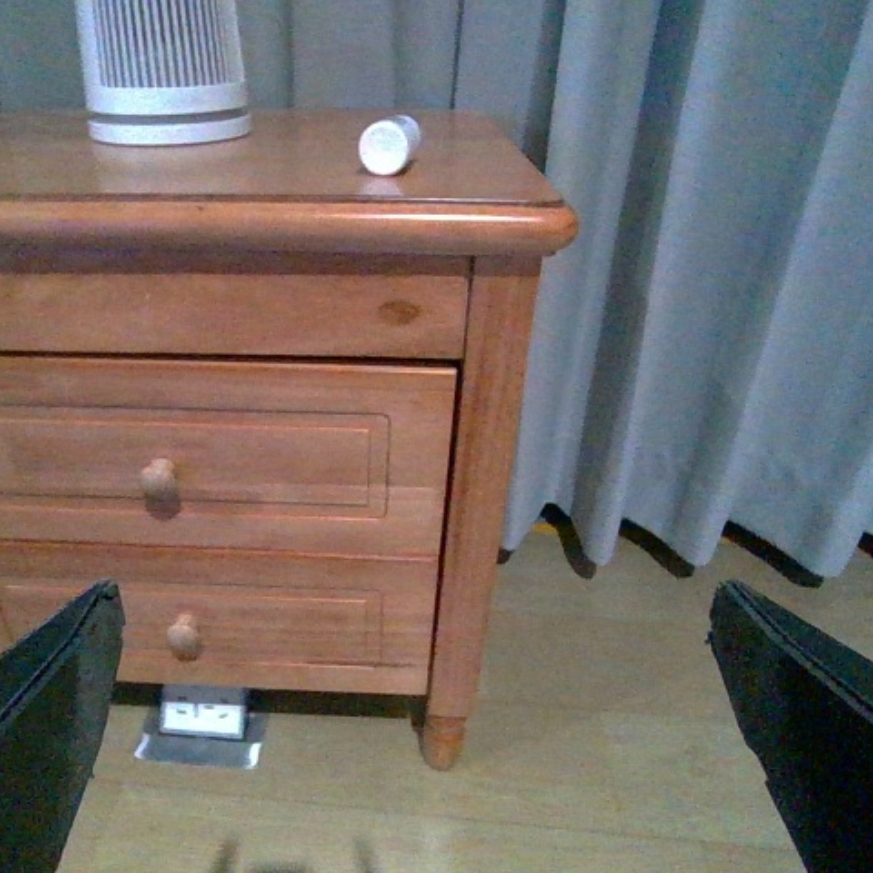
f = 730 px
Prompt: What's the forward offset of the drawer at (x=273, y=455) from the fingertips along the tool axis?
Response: The approach-axis offset between the TCP and the drawer at (x=273, y=455) is 34.2 cm.

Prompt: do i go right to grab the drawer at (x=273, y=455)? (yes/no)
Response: no

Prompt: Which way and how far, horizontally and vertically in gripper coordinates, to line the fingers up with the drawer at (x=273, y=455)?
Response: The in-plane displacement from the gripper axis to the drawer at (x=273, y=455) amounts to 6.3 cm left and 18.0 cm down.

